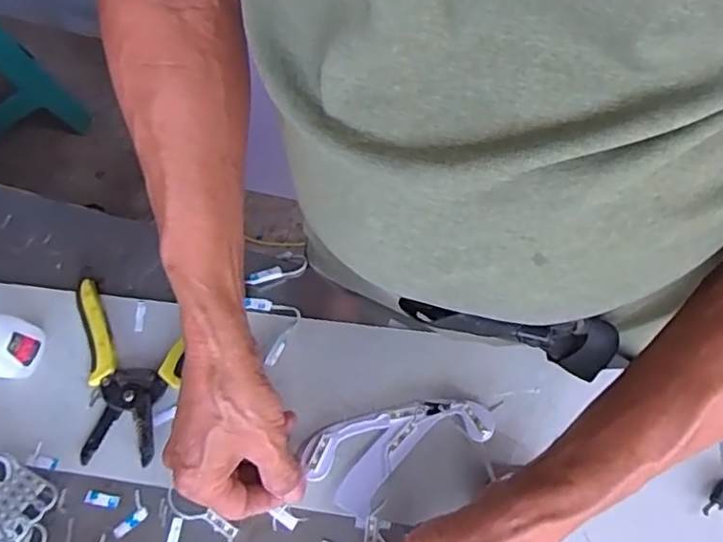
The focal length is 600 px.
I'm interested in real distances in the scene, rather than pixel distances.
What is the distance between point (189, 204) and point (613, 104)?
9.84 inches

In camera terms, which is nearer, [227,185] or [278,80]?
[278,80]

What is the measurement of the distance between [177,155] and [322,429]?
224 mm

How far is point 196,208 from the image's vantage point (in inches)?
14.84

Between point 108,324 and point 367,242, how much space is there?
0.305 meters

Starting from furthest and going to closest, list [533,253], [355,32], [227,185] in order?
[227,185] → [533,253] → [355,32]

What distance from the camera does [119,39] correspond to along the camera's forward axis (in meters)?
0.362

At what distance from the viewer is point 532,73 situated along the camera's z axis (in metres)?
0.236

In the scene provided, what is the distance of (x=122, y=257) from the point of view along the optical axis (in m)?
0.564

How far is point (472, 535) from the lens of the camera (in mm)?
325

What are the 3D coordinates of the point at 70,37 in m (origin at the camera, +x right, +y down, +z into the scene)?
(-0.807, -0.664, 1.763)

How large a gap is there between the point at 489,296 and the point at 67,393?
376mm

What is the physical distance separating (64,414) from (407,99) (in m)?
0.396

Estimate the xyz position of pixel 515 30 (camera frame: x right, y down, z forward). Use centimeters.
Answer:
(6.3, -9.7, 23.1)

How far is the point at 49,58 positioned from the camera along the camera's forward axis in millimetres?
1680

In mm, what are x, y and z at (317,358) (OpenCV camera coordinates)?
(-32, 67, 486)

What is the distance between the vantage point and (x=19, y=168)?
5.021ft

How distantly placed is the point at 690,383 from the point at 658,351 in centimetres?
3.1

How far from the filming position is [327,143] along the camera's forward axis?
0.274m

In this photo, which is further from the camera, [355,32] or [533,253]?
[533,253]

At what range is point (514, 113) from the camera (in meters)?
0.245

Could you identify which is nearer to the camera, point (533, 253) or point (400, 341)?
point (533, 253)

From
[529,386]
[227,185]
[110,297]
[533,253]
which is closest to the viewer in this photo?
[533,253]
